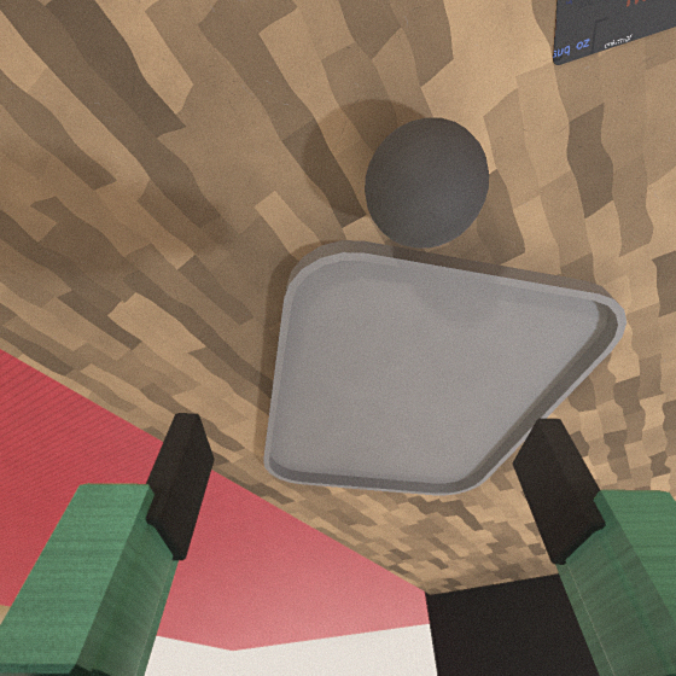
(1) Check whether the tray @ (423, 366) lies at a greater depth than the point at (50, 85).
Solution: Yes
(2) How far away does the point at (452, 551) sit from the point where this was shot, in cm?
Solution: Depth: 59.4 cm.
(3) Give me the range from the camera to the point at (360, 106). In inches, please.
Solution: Around 7.1 in.
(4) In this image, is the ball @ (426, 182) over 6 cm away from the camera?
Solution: Yes
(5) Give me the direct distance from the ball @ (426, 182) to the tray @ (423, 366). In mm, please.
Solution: Around 174 mm, point to point.
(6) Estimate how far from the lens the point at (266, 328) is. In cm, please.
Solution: I'd estimate 27.5 cm.
